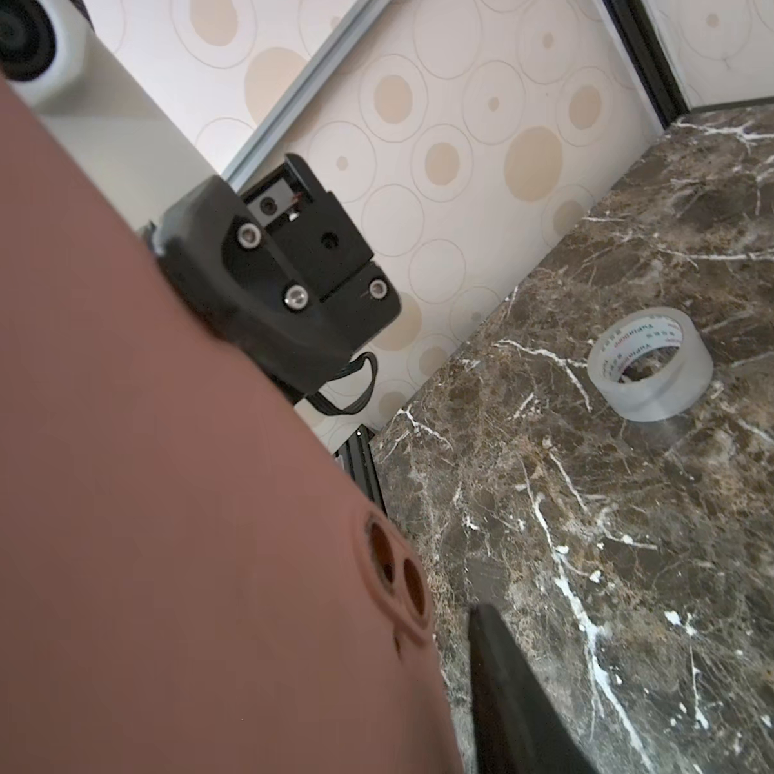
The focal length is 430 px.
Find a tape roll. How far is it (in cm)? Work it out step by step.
Pixel: (653, 398)
Edge pixels: (623, 320), (678, 413)
Size in the image = √((678 - 623)² + (413 - 320)²) = 108 px
Real size ≈ 10.2 cm
Depth = focal length · real size / size in the image = 430 · 10.2 / 108 = 40.6 cm
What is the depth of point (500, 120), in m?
0.680
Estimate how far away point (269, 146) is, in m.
0.603
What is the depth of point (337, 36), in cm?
57.1
